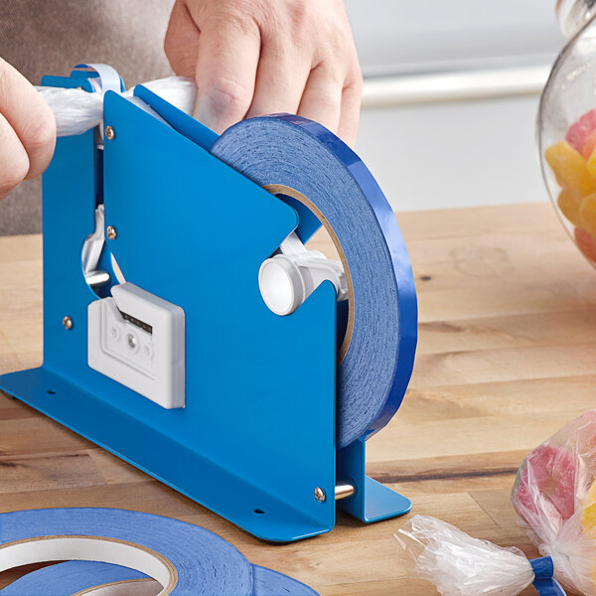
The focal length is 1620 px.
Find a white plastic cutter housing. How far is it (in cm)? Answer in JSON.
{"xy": [139, 344], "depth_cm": 73.4}
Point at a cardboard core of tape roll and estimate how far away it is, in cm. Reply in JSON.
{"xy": [339, 249], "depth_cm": 64.1}
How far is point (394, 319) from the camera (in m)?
0.62
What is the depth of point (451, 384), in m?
0.80
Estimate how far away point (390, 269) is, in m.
0.62
